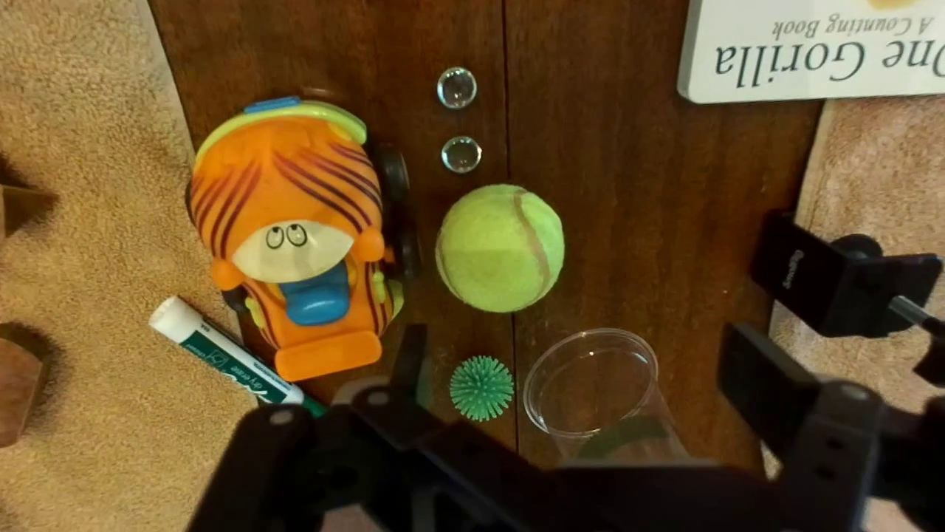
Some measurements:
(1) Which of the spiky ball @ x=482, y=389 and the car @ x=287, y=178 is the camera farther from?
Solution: spiky ball
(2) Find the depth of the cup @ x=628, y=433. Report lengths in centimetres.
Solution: 29.5
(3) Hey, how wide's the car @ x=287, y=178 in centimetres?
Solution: 9.8
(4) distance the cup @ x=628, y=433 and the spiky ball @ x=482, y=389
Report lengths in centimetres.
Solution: 8.5
